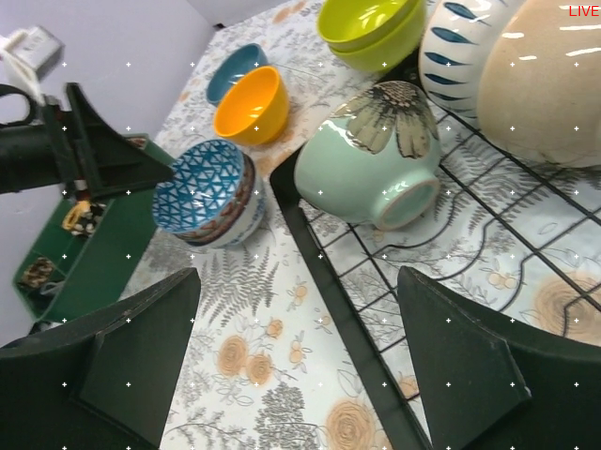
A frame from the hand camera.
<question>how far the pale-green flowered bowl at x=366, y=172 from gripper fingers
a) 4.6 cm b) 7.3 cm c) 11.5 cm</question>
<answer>c</answer>
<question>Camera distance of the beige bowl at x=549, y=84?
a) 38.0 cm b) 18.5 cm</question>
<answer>b</answer>
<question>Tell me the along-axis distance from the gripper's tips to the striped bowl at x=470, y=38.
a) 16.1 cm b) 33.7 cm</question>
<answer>a</answer>
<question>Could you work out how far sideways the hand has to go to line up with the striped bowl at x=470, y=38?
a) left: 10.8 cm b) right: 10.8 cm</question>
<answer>b</answer>
